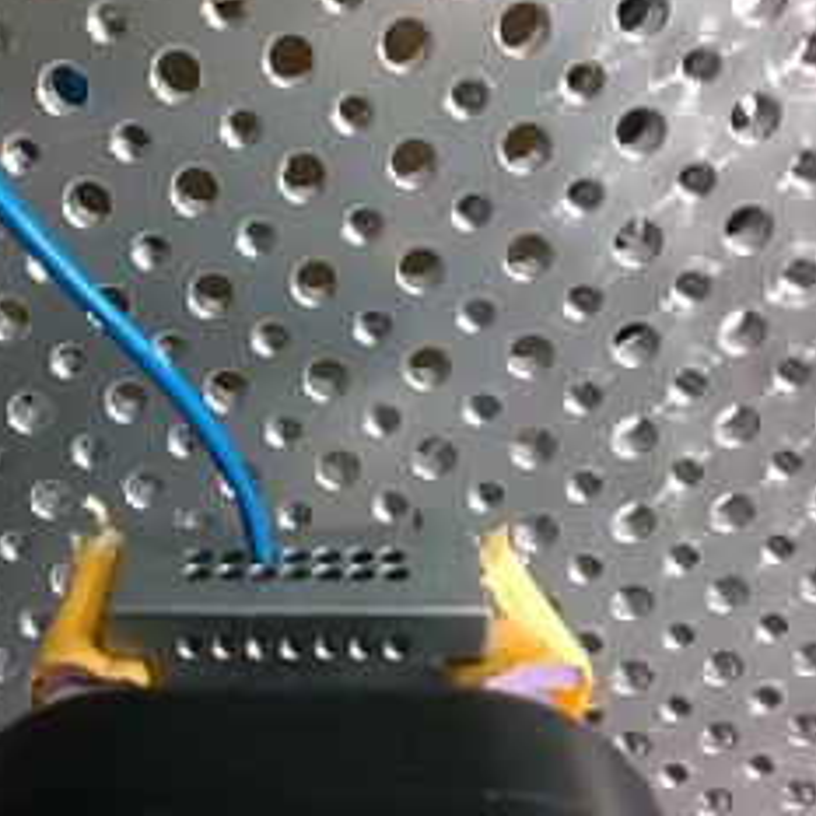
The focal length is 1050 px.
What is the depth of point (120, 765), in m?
0.077
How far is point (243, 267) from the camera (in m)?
0.200
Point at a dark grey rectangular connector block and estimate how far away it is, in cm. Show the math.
Position in the image: (365, 611)
Edges: (109, 607), (480, 597)
Apparent size = √((480 − 109)² + (607 − 597)²) = 371 px
Physical size ≈ 4.0 cm
Depth = focal length × physical size ÷ apparent size = 1050 × 4.0 ÷ 371 = 11.3 cm
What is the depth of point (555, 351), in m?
0.207
